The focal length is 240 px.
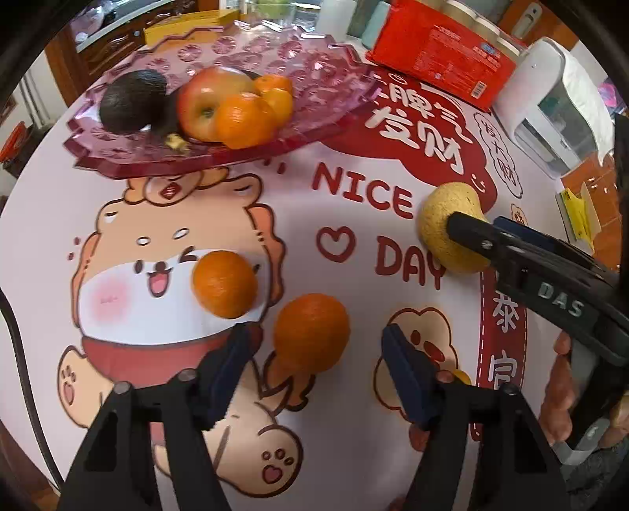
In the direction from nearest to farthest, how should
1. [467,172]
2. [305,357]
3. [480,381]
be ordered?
[305,357], [480,381], [467,172]

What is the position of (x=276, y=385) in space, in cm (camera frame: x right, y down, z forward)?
(-2.3, 7.4, 13.8)

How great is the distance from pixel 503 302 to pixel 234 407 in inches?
10.36

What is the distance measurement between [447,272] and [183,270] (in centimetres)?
21.0

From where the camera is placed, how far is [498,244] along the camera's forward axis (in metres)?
0.096

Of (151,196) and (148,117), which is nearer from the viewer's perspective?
(148,117)

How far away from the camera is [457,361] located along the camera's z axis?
0.165 metres

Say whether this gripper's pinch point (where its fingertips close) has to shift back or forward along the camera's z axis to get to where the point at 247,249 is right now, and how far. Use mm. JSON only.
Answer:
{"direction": "forward", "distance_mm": 31}

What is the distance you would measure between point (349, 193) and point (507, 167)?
33.1 cm

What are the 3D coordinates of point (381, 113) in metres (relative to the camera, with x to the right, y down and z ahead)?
(0.082, -0.186, 0.242)

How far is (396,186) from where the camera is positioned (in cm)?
20.6

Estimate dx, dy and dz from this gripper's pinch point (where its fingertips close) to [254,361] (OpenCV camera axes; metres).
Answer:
(-0.036, 0.025, 0.010)

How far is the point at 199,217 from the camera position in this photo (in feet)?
0.530

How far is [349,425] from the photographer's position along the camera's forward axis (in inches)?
5.39

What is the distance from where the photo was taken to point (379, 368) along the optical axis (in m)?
0.153

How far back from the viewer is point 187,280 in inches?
5.78

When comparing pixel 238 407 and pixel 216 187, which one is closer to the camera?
pixel 238 407

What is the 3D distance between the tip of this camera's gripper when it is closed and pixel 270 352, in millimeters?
35

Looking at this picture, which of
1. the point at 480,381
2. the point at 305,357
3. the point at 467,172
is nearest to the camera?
the point at 305,357

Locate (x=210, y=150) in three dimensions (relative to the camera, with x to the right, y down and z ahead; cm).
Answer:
(-8.1, -9.2, 16.2)

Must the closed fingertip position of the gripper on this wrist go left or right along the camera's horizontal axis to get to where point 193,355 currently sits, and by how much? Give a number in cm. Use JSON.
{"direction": "left", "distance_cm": 7.6}

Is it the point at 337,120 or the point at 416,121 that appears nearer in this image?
the point at 337,120

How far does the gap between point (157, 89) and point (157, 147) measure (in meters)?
0.051

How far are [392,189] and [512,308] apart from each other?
0.607ft

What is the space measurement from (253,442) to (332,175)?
0.211 metres

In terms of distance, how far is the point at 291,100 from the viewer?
0.165m

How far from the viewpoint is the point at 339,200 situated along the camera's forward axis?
18.8 cm
